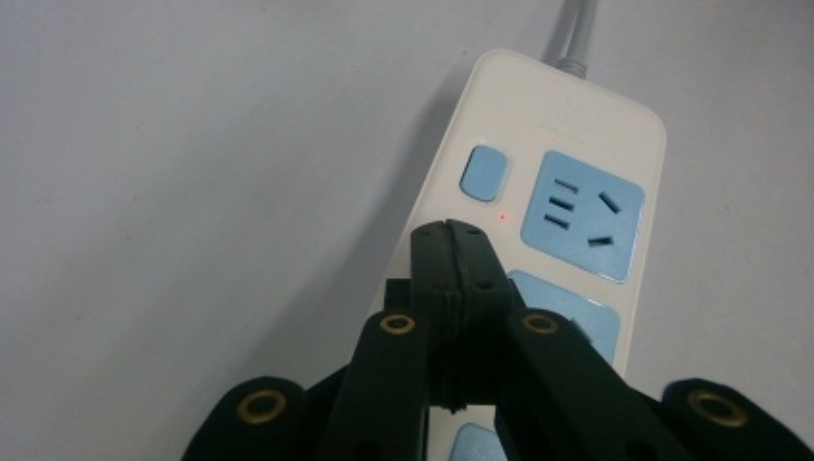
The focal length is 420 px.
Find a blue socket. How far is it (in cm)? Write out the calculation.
Position in the image: (582, 212)
Opposite edges: (532, 195), (637, 237)
Span in the image = √((637 - 532)² + (237 - 195)²) = 113 px
Physical span ≈ 3.4 cm
Distance = focal length × physical span / span in the image = 420 × 3.4 / 113 = 12.6 cm
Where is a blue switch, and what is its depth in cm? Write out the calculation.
Position in the image: (484, 173)
Opposite edges: (465, 167), (501, 179)
Span in the image = √((501 - 465)² + (179 - 167)²) = 38 px
Physical span ≈ 1.2 cm
Distance = focal length × physical span / span in the image = 420 × 1.2 / 38 = 13.3 cm
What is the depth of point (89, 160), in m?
0.142
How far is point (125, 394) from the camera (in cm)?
12.2
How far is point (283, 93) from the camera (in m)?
0.160
